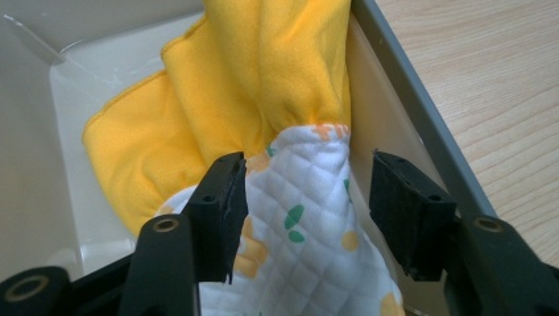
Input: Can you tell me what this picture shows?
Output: A black two-fingered gripper is reaching toward a yellow and white patterned cloth item lying in a pale bin on a wood-grain surface.
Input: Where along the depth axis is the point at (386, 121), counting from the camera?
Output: 13.2 centimetres
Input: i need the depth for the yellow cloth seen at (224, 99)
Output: 13.7 centimetres
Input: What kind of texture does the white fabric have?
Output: A quilted diamond pattern
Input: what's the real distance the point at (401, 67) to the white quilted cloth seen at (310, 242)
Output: 7.7 centimetres
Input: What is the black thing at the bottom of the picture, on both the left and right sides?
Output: A robot gripper's fingers
